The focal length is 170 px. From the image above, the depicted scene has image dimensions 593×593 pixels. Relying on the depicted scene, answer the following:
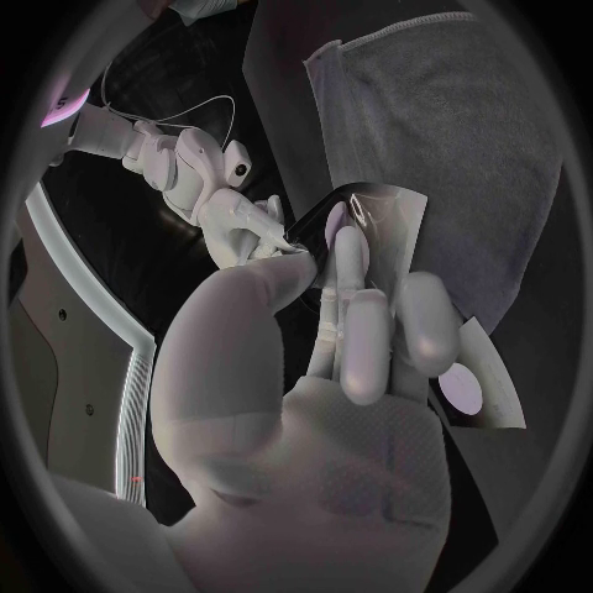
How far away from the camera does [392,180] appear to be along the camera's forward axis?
153 mm

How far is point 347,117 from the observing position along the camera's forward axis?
0.509 feet

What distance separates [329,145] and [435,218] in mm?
181

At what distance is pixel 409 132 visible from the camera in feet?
0.337

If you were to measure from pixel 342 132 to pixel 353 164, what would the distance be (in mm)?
39

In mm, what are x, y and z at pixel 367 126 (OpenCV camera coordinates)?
(76, -151, 137)

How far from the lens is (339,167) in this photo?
0.230 meters

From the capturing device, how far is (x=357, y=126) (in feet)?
0.493

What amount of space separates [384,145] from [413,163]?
0.119ft

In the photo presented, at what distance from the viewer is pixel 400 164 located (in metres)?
0.132

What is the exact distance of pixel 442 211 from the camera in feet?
0.372

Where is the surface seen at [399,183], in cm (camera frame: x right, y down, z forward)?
(11.0, -10.1, 14.7)

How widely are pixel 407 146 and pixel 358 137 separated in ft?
0.223

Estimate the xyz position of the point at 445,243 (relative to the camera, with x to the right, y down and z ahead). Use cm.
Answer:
(14.7, -4.4, 12.6)

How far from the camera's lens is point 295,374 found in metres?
0.772

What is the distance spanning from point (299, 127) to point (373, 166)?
0.664 feet

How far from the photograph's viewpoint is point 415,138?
101 mm
